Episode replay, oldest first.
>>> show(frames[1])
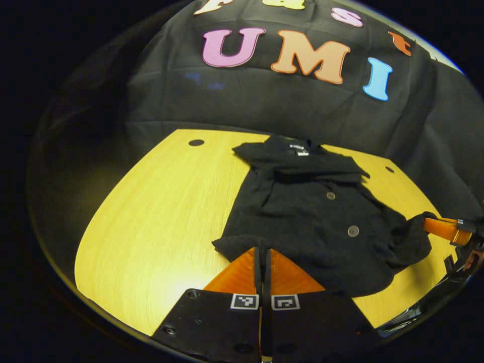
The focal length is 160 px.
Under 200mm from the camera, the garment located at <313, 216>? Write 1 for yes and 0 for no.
0
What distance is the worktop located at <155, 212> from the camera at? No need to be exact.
249mm
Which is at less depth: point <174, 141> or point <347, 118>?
point <174, 141>
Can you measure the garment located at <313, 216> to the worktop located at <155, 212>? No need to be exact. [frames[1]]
278mm
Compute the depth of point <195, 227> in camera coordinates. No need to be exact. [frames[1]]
234mm
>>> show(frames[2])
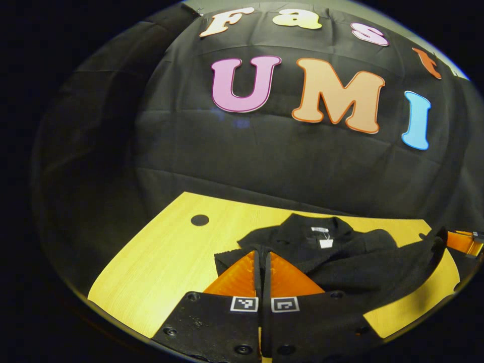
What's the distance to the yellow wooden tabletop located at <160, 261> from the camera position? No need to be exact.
263mm
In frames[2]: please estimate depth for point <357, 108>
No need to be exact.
402mm
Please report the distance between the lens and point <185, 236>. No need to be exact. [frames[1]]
219mm
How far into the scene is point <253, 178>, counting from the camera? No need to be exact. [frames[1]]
329mm
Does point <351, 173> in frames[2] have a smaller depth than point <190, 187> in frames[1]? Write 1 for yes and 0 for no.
0
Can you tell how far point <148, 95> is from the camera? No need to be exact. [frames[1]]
616mm
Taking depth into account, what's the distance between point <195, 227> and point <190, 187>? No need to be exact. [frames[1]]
105mm
